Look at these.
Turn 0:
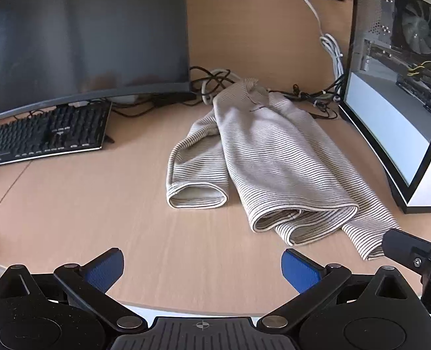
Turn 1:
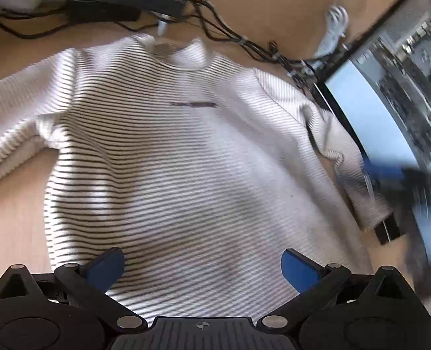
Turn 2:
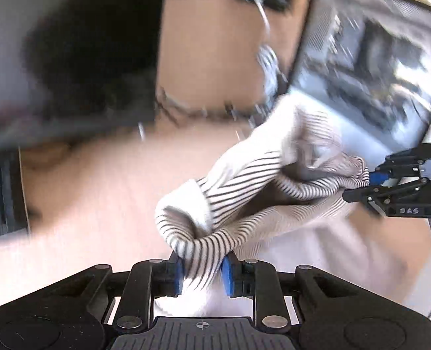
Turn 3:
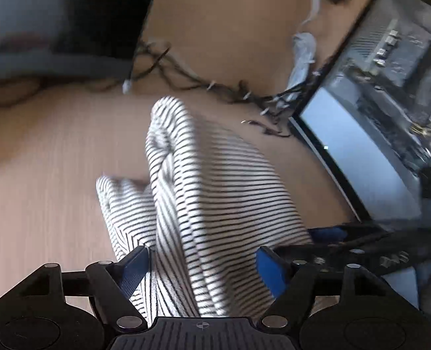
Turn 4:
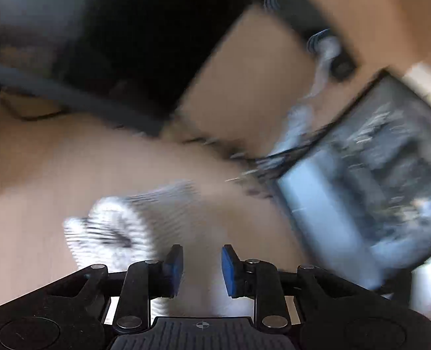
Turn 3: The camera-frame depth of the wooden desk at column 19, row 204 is 16.6 cm.
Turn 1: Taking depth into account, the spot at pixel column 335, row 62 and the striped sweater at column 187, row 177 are 43.7 cm apart.
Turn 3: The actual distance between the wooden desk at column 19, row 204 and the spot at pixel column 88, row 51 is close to 14.6 cm.
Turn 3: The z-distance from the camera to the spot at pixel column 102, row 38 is 16.9 cm.
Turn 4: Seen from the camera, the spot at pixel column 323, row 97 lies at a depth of 52.7 cm.
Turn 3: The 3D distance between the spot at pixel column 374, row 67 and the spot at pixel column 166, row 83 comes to 39.2 cm.
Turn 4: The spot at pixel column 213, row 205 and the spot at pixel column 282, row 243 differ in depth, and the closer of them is the spot at pixel column 213, row 205.
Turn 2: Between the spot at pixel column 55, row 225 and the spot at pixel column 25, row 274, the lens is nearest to the spot at pixel column 25, row 274.
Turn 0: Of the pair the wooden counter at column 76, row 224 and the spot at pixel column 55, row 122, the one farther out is the spot at pixel column 55, row 122.
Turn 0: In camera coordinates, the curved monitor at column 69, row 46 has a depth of 37.6 cm.
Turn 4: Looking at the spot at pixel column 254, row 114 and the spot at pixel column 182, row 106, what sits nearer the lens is the spot at pixel column 182, row 106.
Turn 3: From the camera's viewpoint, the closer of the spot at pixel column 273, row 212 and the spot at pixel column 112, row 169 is the spot at pixel column 273, row 212.
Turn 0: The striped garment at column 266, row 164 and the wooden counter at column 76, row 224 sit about 28.8 cm from each other.
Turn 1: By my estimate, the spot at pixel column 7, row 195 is 12.2 cm from the camera.
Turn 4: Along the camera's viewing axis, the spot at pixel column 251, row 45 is 39.7 cm out.
